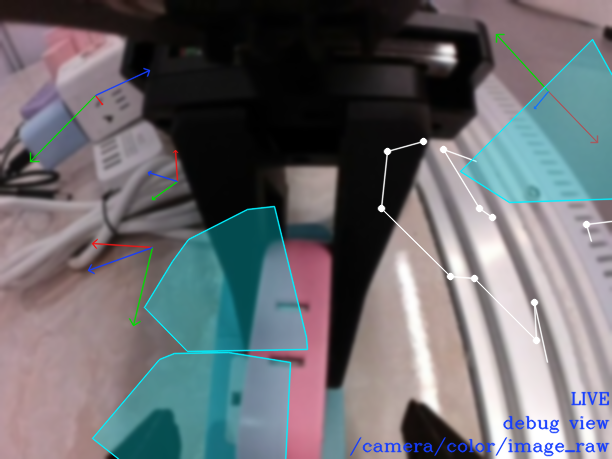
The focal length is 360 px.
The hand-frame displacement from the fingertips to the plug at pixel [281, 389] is 0.2 cm left, 3.2 cm up and 1.4 cm back.
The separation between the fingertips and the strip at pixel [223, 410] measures 3.3 cm.
